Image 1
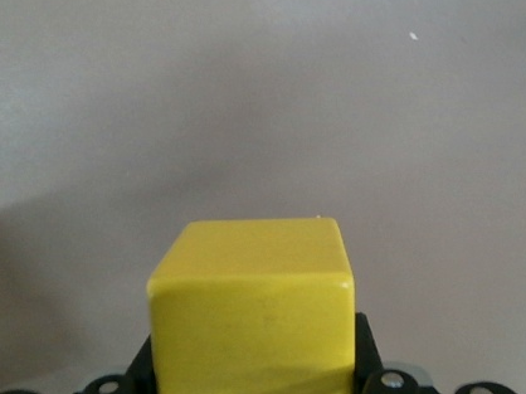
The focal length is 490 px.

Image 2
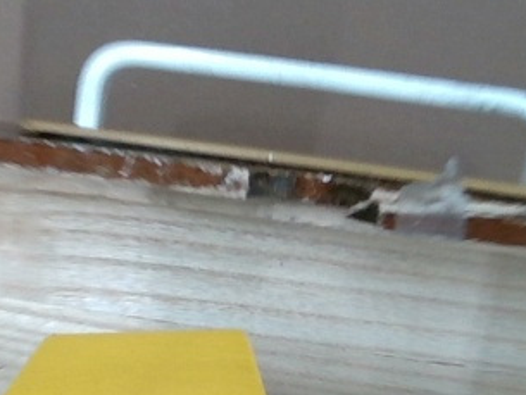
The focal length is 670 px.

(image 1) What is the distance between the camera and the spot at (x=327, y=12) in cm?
roughly 36.6 cm

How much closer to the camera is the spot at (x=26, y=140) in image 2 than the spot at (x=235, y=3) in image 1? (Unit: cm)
17.9 cm

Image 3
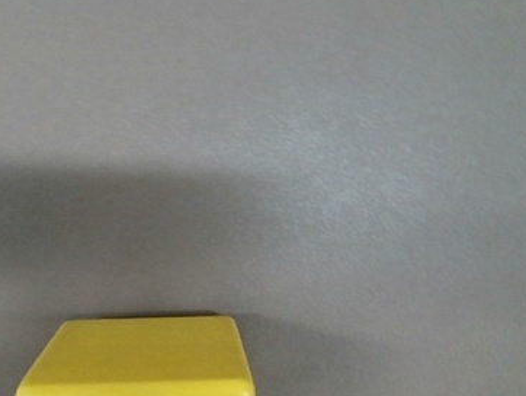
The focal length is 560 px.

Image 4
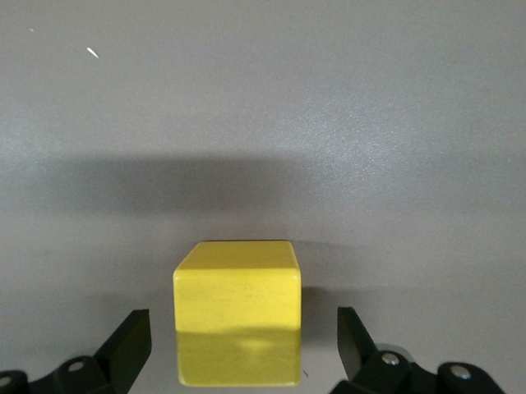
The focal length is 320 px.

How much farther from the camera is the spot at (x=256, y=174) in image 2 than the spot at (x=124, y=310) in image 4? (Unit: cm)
2.9 cm

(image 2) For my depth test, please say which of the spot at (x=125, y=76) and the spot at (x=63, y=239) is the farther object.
the spot at (x=125, y=76)

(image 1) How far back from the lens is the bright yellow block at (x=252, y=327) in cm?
roughly 11.9 cm

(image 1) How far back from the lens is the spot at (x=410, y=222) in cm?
roughly 42.5 cm

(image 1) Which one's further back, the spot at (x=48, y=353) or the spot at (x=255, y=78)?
the spot at (x=48, y=353)

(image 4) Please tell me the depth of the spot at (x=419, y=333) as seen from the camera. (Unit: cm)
roughly 17.4 cm

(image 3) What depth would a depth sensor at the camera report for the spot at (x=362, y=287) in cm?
roughly 17.3 cm

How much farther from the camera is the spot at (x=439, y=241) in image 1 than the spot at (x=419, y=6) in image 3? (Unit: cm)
25.6 cm

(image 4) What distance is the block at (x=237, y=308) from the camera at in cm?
roughly 12.1 cm

